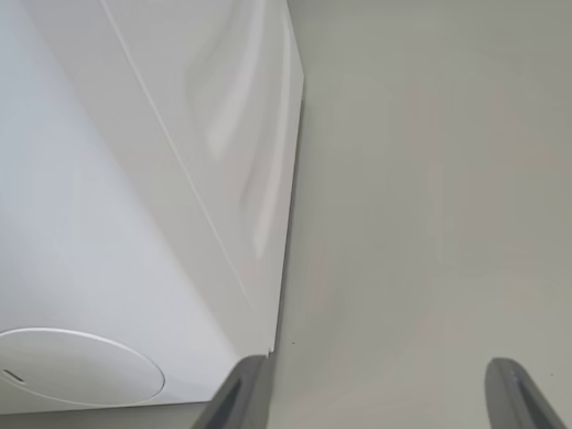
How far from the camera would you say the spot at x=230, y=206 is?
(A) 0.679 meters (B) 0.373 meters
B
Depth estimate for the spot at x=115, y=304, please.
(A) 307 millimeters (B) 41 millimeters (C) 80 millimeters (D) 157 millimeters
A
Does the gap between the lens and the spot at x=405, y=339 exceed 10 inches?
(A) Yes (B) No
A
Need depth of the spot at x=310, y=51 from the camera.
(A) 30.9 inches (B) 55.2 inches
A
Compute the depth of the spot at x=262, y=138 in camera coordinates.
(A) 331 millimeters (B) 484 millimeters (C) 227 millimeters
B
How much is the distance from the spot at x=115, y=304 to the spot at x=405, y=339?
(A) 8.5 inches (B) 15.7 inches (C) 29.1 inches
A
